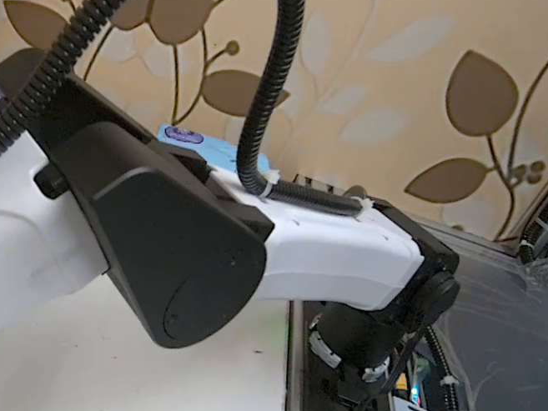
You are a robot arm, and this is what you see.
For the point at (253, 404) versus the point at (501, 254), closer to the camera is the point at (253, 404).
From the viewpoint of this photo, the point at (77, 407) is 382 millimeters away.
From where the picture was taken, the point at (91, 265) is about 203 millimeters away.
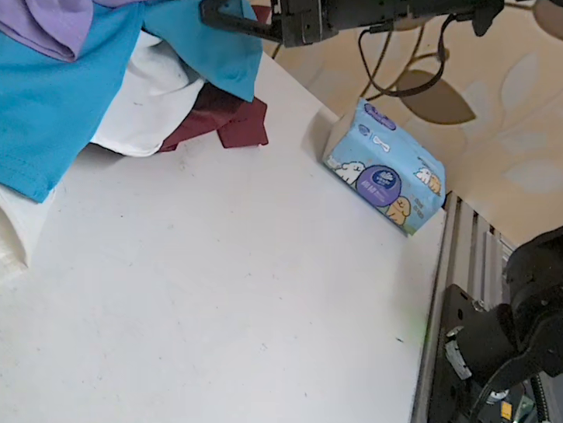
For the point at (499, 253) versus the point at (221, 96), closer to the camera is the point at (221, 96).
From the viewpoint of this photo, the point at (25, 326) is 298 millimeters away.
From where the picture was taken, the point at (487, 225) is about 793 millimeters away.
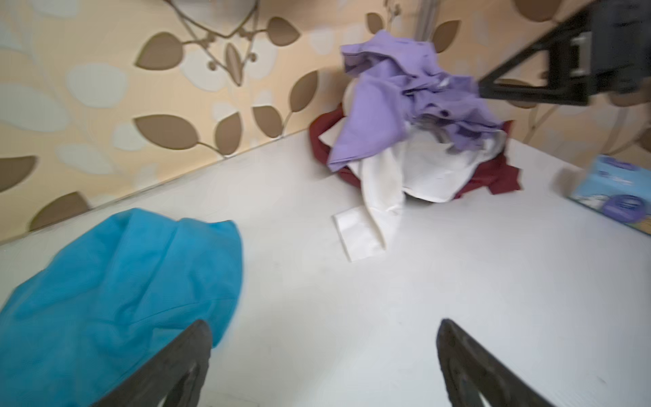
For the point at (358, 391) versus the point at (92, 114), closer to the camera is the point at (358, 391).
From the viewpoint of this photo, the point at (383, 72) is 423 millimeters away.
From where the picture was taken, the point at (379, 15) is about 638 millimeters away.
